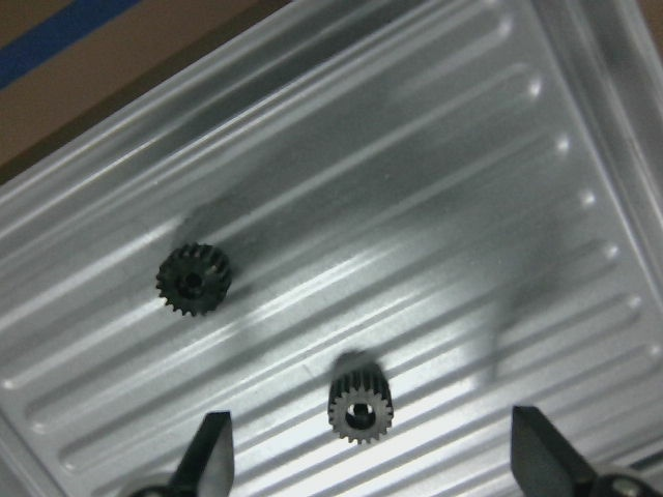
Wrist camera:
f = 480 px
In this photo, of the point at (x=383, y=159) and the point at (x=340, y=463), the one closer to the camera is the point at (x=383, y=159).
The point at (x=639, y=149) is at a depth of 14.2 centimeters.
Looking through the camera, the point at (x=204, y=29) is about 14.3 centimeters away.
The depth of the point at (x=508, y=223) is 15.2 centimeters.
